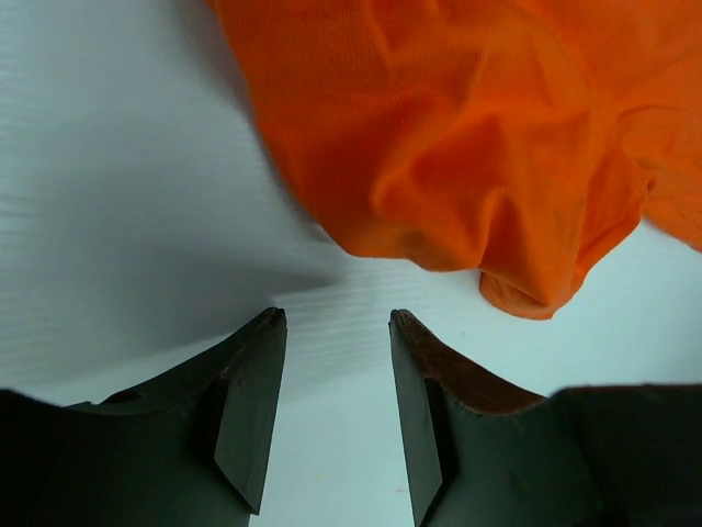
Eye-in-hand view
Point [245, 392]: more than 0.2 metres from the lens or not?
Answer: nope
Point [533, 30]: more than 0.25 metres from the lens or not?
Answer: nope
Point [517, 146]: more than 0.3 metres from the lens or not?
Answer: nope
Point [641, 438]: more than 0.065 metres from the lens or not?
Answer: nope
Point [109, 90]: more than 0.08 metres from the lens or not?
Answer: yep
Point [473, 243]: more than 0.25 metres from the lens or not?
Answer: nope
